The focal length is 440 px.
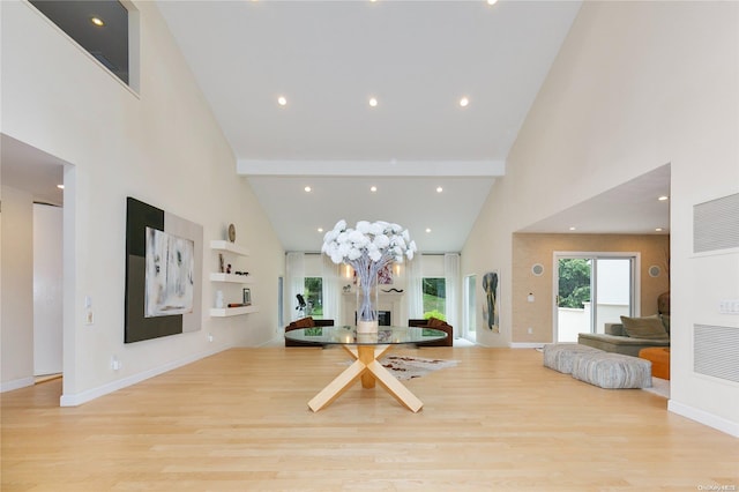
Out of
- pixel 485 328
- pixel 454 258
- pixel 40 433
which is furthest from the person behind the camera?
pixel 454 258

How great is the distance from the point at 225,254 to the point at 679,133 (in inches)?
261

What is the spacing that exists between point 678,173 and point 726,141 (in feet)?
1.81

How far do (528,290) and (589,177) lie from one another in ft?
11.4

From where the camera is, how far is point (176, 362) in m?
5.76

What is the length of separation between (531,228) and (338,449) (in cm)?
619

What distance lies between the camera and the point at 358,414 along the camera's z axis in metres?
3.58

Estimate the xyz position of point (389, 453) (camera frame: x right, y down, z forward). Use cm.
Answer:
(12, 128, 274)

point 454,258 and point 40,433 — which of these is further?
point 454,258

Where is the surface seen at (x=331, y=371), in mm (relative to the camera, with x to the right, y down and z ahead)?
(-463, 1545, 5477)

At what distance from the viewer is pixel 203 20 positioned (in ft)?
18.8

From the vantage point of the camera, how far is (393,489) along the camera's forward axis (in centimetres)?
228

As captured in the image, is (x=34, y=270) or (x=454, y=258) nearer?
(x=34, y=270)

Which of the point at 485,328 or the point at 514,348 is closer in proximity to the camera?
the point at 514,348

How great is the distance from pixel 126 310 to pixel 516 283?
660cm

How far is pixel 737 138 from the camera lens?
10.2 feet

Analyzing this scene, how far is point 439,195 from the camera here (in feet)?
31.6

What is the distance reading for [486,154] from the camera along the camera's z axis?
27.6 feet

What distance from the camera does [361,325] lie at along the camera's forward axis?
13.2ft

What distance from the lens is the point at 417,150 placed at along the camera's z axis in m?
8.27

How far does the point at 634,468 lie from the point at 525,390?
6.43 feet

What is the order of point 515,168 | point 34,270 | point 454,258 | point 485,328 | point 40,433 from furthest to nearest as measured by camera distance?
point 454,258 → point 485,328 → point 515,168 → point 34,270 → point 40,433

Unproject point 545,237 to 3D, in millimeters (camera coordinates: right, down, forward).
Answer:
(3413, -168, 8609)
